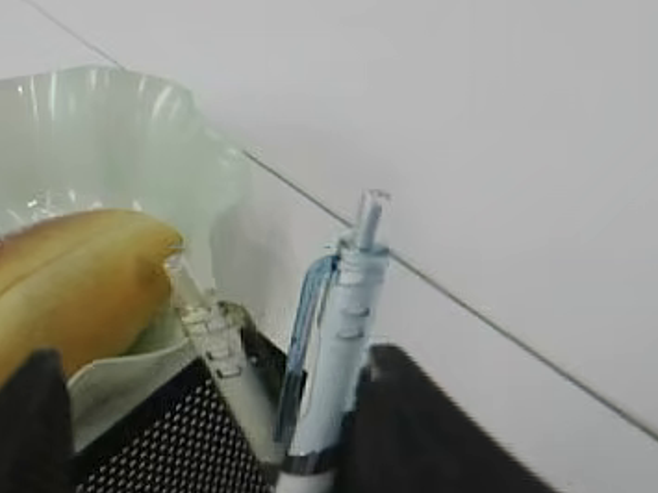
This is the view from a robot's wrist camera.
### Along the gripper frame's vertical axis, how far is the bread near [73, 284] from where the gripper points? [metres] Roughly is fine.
Down by 0.09 metres.

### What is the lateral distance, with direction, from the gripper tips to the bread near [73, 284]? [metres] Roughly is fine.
Left by 0.04 metres.

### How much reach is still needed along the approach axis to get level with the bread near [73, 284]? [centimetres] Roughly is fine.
Roughly 18 centimetres.

